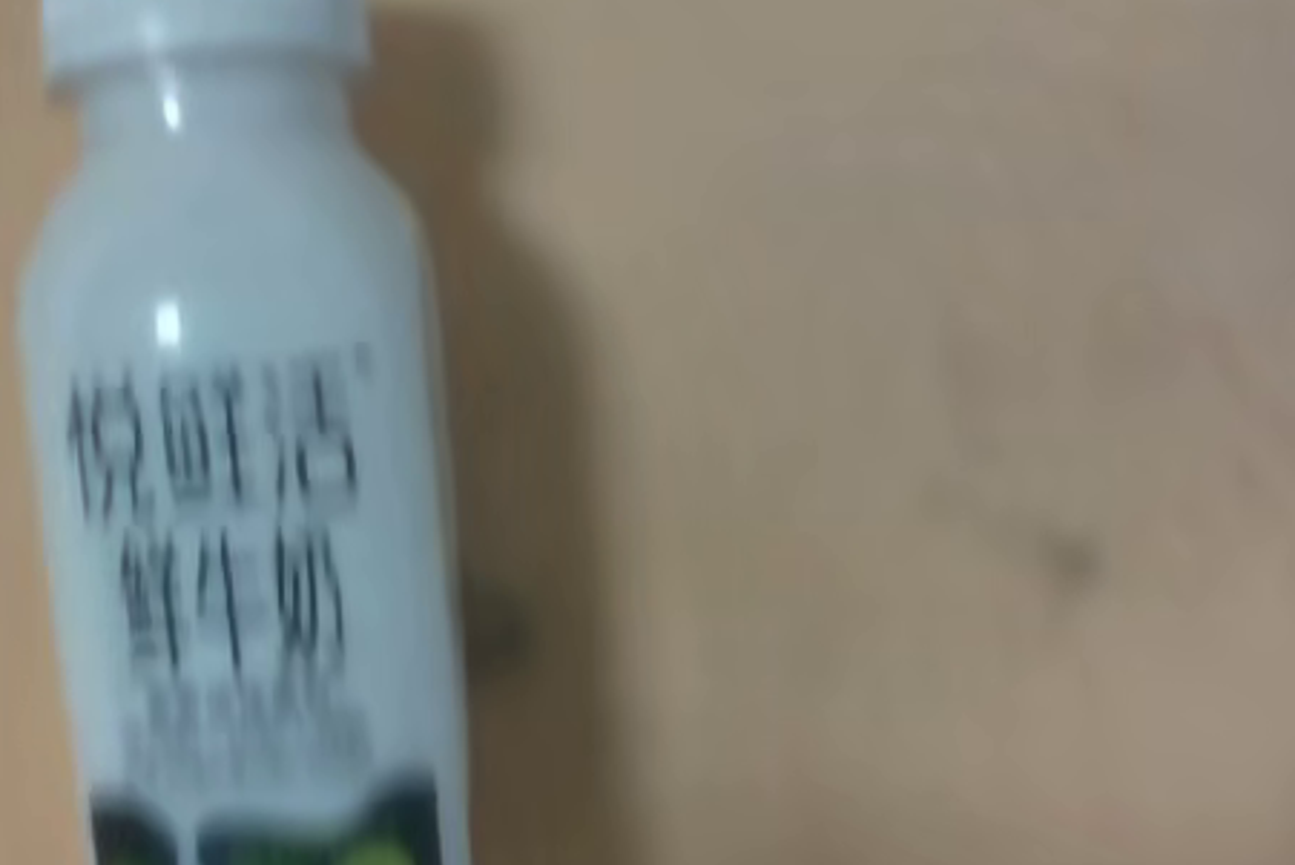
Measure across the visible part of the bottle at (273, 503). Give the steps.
Actual size ≈ 5.1 cm
Edge pixels: (43, 526), (449, 487)
Apparent size = √((449 - 43)² + (526 - 487)²) = 408 px
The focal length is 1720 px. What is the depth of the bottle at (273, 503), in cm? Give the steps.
Depth = focal length × actual size / apparent size = 1720 × 5.1 / 408 = 21.5 cm
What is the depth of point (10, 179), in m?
0.261
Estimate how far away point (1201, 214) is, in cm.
26.5
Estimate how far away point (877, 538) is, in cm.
26.9
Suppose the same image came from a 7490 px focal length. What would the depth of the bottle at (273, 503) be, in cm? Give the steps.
Depth = focal length × actual size / apparent size = 7490 × 5.1 / 408 = 93.6 cm
